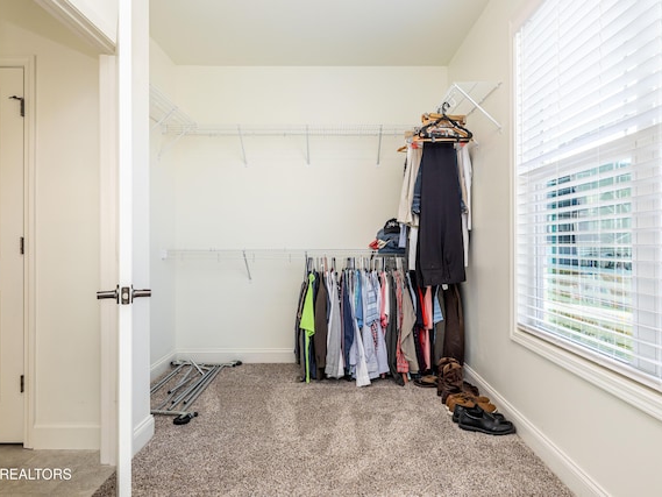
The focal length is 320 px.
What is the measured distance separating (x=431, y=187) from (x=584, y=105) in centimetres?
101

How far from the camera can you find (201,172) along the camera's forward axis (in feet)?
10.1

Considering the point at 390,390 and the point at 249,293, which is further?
the point at 249,293

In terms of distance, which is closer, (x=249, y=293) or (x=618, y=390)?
(x=618, y=390)

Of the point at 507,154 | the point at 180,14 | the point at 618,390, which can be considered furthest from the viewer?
the point at 180,14

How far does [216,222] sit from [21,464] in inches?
78.4

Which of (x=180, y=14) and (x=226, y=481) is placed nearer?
(x=226, y=481)

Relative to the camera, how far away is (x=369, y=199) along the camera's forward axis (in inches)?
120

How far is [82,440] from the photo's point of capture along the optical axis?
5.71ft

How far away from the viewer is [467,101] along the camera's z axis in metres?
2.46

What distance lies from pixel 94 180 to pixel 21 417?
133 cm

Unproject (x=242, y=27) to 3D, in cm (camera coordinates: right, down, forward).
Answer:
(-66, -167, 246)

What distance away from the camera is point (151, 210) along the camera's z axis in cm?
271

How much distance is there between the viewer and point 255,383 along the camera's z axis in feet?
8.42

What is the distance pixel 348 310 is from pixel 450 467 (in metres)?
1.21

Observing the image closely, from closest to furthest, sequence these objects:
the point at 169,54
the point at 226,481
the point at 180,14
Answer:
the point at 226,481, the point at 180,14, the point at 169,54

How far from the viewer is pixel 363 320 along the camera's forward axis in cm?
251

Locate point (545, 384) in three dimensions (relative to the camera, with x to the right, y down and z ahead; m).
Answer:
(1.07, 0.68, 1.59)

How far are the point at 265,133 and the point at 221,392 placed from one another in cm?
223

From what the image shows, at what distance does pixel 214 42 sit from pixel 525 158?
251 centimetres

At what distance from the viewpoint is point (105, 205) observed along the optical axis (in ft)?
5.43

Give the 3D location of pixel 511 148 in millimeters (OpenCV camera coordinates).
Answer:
(1080, -597, 1908)

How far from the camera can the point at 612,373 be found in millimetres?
1226
